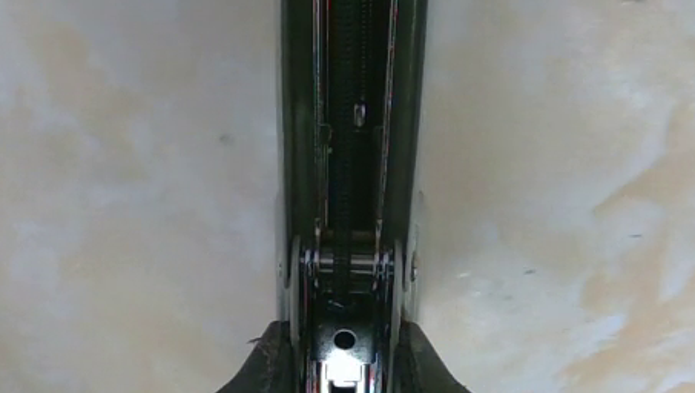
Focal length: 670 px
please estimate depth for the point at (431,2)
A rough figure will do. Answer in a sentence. The distance between the lens and the point at (431,2) is 12 cm.
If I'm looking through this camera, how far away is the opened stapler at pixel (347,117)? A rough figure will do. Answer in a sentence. The opened stapler at pixel (347,117) is at a depth of 11 cm.
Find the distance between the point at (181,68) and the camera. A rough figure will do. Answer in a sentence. The photo places the point at (181,68) at a depth of 14 cm.
